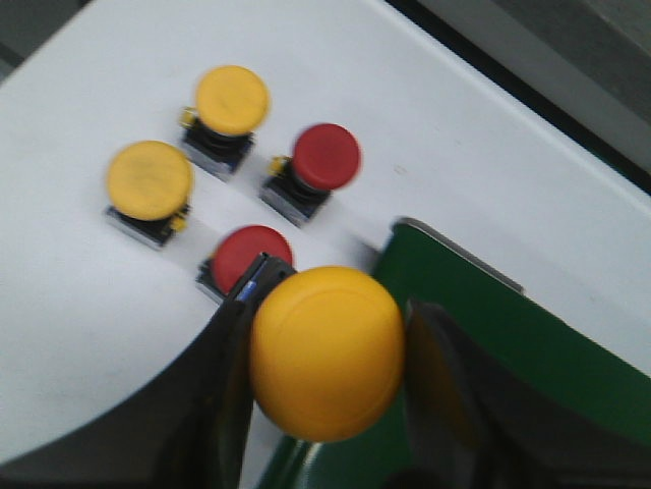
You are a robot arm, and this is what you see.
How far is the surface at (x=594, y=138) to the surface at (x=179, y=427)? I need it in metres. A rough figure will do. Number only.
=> 0.43
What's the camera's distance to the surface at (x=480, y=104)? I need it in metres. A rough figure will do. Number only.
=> 0.39
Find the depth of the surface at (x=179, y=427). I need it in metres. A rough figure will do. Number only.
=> 0.07
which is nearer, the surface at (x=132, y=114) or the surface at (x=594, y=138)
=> surface at (x=132, y=114)
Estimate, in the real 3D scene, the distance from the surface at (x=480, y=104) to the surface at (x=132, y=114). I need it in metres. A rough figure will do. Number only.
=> 0.26
